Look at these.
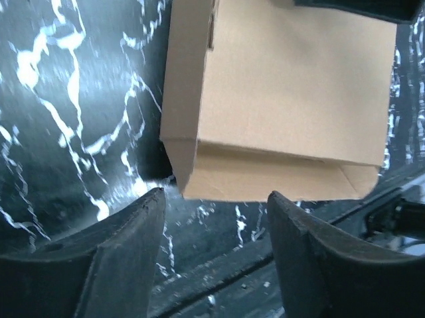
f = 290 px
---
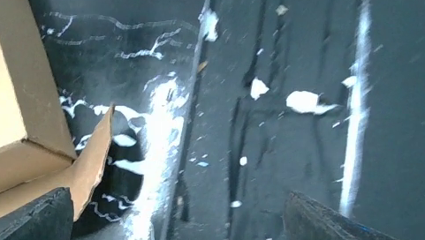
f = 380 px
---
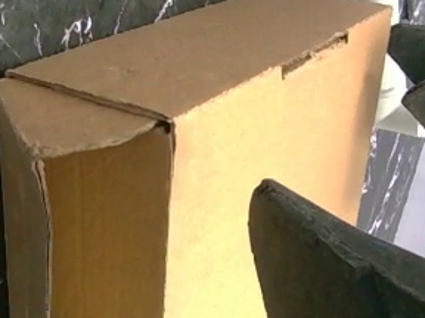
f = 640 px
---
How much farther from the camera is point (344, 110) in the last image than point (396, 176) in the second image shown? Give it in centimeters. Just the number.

5.1

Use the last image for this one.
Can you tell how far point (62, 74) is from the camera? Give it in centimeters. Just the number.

18.2

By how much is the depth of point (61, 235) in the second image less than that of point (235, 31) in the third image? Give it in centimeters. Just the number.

10.9

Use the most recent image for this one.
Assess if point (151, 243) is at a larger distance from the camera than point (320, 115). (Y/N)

N

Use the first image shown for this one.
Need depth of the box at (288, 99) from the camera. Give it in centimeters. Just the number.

23.3

